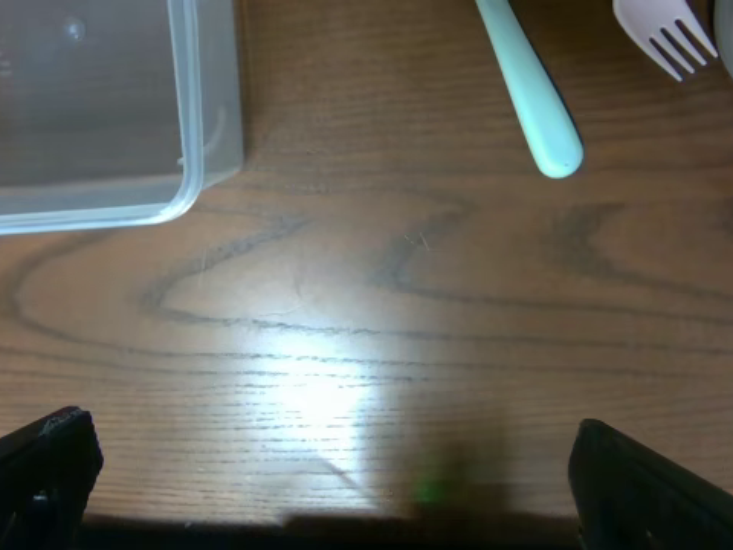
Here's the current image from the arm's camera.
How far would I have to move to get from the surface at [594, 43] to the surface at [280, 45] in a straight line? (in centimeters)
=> 15
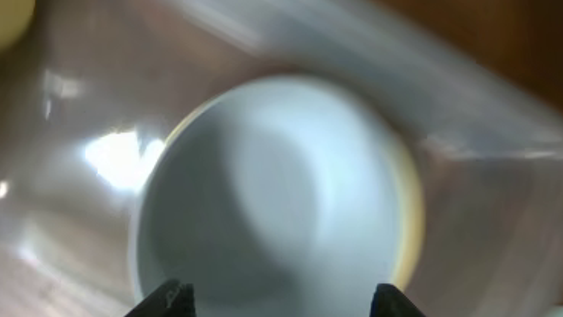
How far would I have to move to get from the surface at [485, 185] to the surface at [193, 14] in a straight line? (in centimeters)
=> 18
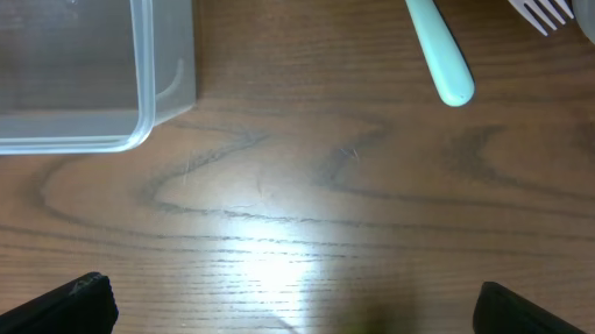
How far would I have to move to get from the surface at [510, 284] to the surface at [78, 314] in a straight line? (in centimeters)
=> 29
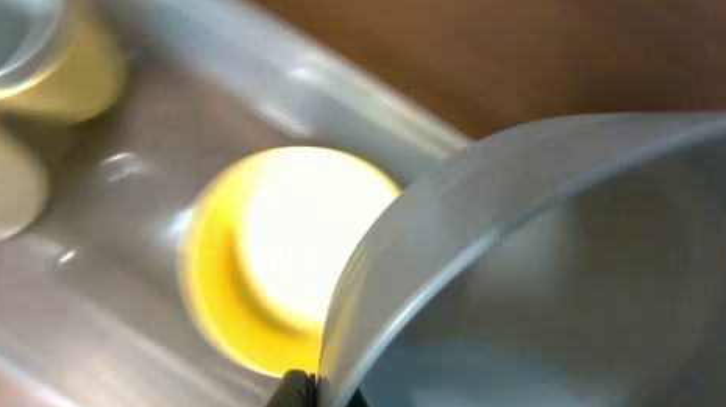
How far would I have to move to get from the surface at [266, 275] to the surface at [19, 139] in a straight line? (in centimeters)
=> 18
